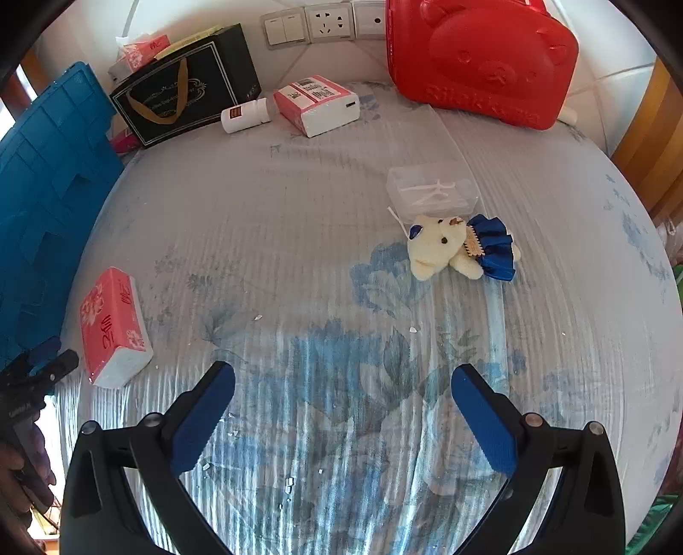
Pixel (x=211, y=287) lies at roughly 25 centimetres from the camera.
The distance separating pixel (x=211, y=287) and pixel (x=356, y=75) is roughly 47 centimetres.
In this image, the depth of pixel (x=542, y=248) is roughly 23 centimetres.
